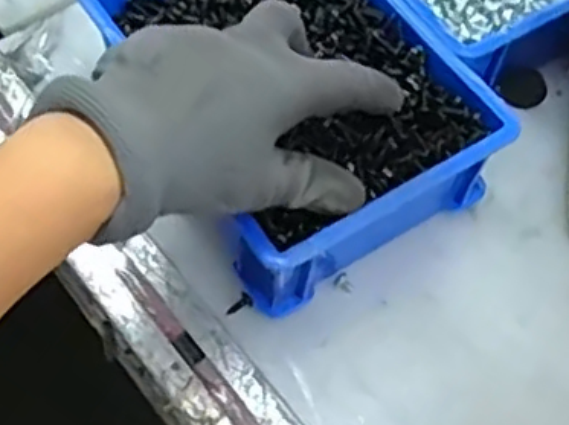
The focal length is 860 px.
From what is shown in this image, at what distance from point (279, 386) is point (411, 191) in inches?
4.28

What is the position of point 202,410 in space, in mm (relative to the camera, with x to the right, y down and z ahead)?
(-37, 90, 396)

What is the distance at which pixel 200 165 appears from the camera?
1.041 ft

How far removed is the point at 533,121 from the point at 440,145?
0.327 feet

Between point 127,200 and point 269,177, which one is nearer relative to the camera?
point 127,200

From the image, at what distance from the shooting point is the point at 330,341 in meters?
0.415

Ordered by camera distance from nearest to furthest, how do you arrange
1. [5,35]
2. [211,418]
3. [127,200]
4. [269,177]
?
[127,200] < [269,177] < [211,418] < [5,35]

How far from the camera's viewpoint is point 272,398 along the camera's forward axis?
399 mm

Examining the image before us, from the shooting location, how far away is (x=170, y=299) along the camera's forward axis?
420 mm

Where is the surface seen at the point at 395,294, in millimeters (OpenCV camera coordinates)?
(56, 41, 430)

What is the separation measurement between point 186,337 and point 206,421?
1.60 inches

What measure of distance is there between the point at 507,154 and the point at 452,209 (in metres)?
0.049

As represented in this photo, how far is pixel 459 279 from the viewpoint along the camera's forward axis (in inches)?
17.19

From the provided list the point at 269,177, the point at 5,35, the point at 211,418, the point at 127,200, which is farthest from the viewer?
the point at 5,35

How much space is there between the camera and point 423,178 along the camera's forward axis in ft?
1.279

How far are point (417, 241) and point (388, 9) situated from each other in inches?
4.81

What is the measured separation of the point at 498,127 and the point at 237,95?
14.1 centimetres

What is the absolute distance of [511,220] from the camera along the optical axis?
45.0 centimetres

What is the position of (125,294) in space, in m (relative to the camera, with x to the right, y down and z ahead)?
(-0.077, 0.040, 0.422)

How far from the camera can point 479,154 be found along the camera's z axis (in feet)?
1.314

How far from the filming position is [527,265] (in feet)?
1.441

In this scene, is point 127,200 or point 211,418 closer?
point 127,200

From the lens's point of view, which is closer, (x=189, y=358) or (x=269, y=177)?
(x=269, y=177)
